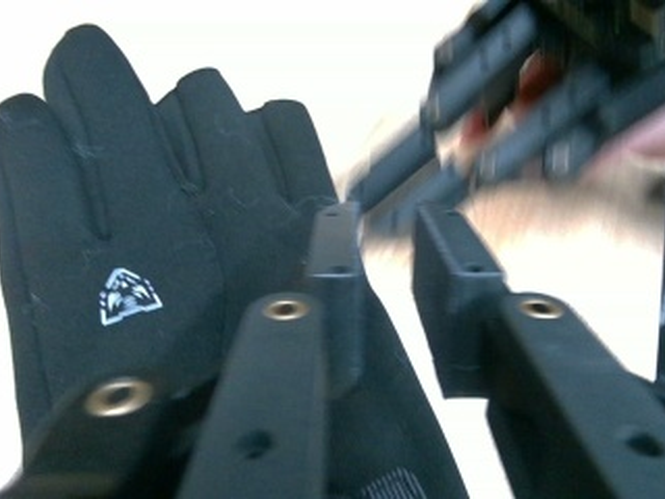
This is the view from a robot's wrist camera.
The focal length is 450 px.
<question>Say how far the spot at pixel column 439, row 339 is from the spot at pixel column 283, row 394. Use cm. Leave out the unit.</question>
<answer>4.0</answer>
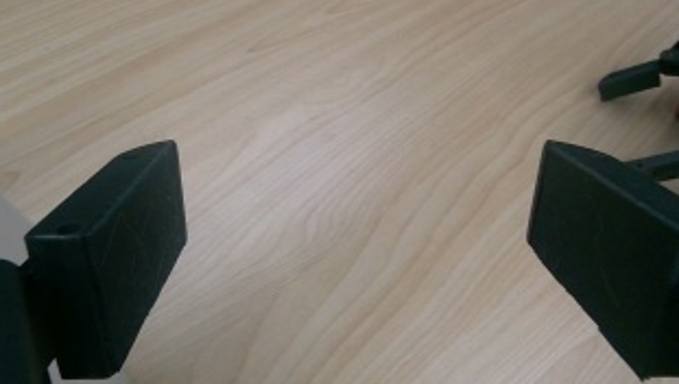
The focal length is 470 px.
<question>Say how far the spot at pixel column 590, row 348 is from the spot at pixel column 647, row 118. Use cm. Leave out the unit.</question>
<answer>20.6</answer>
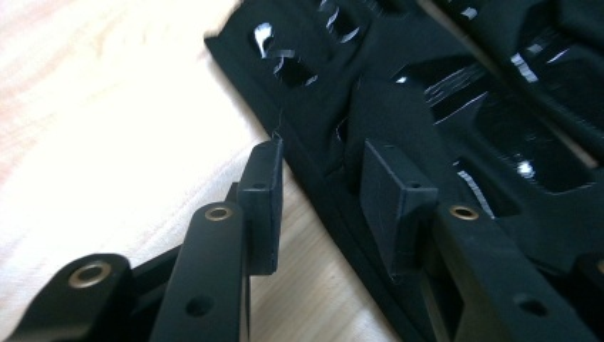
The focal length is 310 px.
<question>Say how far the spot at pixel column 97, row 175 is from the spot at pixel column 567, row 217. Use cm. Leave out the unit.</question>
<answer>16.4</answer>
